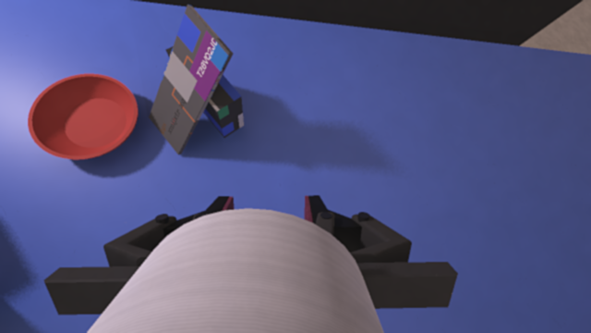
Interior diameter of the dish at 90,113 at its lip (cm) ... 10.4 cm
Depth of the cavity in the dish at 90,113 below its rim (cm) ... 2.1 cm
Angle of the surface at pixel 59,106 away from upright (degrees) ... 48°
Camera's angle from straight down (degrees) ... 19°
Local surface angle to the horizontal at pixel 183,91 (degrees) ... 53°
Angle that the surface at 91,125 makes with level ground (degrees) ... 0°
